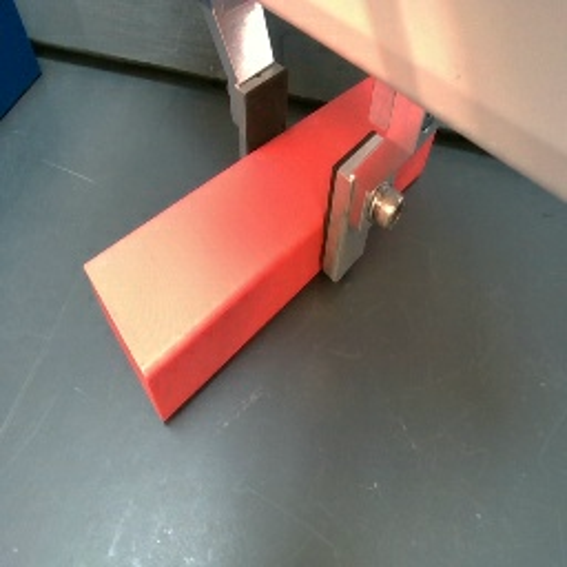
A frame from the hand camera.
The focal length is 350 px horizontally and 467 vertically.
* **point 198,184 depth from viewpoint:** 17 centimeters.
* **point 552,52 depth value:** 5 centimeters.
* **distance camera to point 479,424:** 12 centimeters.
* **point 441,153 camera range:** 19 centimeters.
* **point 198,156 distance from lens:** 18 centimeters.
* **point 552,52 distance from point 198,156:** 15 centimeters.
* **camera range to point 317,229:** 12 centimeters.
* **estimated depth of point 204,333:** 10 centimeters.
